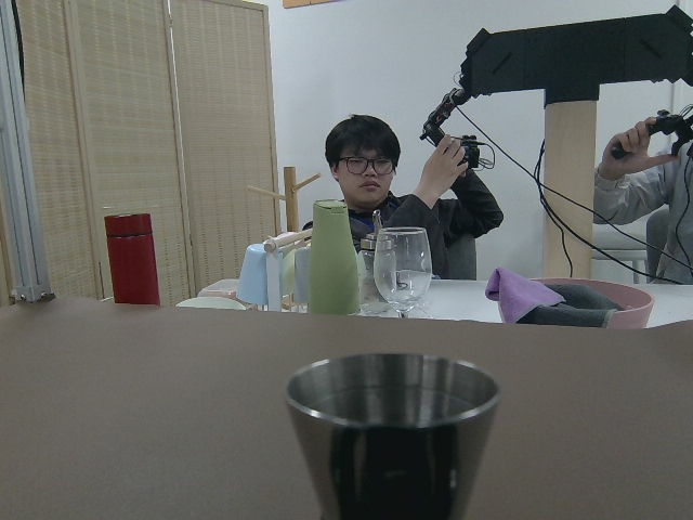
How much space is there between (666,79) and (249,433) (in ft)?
3.403

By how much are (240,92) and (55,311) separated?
1.487 m

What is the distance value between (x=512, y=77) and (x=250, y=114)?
1.227 meters

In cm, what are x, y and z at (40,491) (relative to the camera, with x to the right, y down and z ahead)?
(-17.2, 12.8, 28.1)

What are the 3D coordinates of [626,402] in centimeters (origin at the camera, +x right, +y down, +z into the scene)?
(19.7, 9.9, 35.5)

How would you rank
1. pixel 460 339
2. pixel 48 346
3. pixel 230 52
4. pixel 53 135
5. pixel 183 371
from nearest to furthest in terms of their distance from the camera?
pixel 183 371
pixel 460 339
pixel 48 346
pixel 53 135
pixel 230 52

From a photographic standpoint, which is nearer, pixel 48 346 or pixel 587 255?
pixel 48 346

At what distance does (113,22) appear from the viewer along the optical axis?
1.581 meters

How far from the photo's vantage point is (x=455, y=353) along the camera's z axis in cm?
46.1

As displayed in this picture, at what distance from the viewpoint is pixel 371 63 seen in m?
2.373

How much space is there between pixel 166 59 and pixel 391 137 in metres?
0.922

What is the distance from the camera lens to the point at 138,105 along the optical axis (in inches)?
66.02

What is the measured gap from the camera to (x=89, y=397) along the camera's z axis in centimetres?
40.3

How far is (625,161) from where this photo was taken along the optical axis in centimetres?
117.7

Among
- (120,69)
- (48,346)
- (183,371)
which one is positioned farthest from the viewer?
(120,69)

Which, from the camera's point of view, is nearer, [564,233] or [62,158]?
[564,233]

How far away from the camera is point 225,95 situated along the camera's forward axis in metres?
1.935

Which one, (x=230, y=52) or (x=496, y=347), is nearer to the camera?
(x=496, y=347)

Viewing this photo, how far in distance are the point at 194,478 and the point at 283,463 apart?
0.167ft

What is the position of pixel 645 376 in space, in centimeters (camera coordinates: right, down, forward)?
(23.5, 9.0, 39.6)

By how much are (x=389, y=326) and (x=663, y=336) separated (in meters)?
0.264

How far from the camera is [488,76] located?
1057 mm

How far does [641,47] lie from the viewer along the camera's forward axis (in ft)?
3.139
